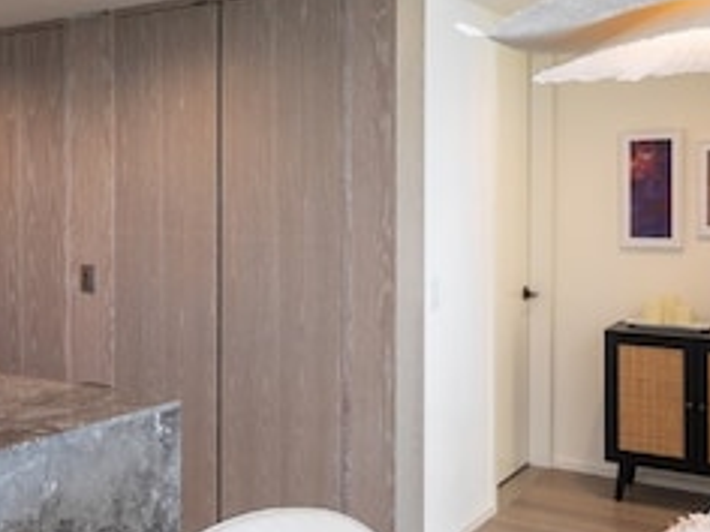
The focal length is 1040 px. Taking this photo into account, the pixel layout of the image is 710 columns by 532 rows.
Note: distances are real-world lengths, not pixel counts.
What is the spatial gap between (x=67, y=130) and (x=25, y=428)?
2894 millimetres

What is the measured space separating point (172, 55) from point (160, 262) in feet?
2.90

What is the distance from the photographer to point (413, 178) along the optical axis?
4114 mm

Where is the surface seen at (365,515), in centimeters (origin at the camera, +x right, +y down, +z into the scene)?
(4, 97, 406)

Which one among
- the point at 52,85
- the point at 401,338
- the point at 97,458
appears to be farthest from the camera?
the point at 52,85

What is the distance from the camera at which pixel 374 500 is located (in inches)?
159

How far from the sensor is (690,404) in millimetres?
5300

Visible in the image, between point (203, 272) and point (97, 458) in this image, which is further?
point (203, 272)

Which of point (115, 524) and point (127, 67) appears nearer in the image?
point (115, 524)

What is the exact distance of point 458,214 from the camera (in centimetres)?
457

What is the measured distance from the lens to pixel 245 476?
4299 mm

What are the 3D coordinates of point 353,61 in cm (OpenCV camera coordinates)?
(-3, -76, 410)

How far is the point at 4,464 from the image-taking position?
1993mm

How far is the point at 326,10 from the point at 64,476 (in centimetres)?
251

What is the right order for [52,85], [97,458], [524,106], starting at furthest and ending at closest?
[524,106] → [52,85] → [97,458]

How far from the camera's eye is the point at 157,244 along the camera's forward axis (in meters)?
4.52

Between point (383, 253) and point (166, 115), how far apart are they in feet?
3.94

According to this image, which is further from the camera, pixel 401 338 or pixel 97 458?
pixel 401 338

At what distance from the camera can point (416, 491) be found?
4134mm

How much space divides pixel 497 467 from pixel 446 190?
5.80 feet

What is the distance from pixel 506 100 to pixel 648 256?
1103 millimetres

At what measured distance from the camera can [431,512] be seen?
429cm

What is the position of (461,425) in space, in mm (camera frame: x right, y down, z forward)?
(446, 698, 4638)
